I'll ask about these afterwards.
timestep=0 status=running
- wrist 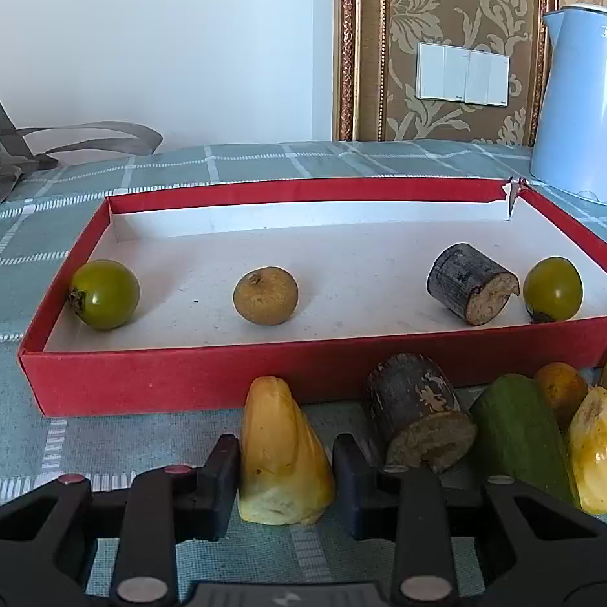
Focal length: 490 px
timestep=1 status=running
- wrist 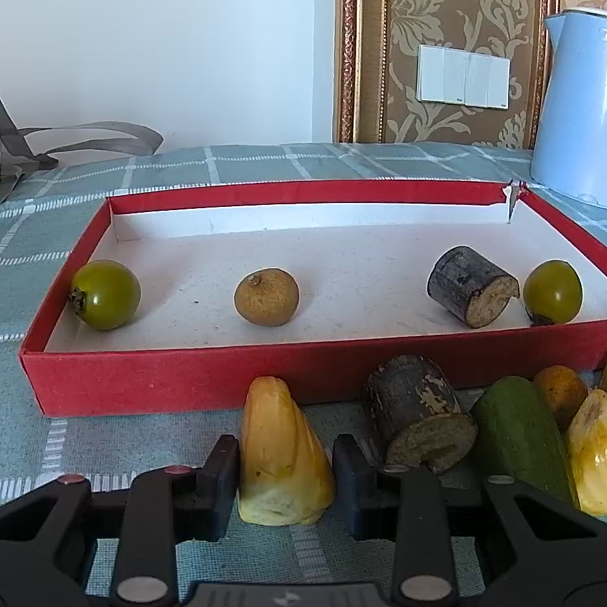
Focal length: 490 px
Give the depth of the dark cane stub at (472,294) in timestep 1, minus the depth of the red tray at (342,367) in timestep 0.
4.2 centimetres
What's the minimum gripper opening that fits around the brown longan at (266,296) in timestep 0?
around 3.0 centimetres
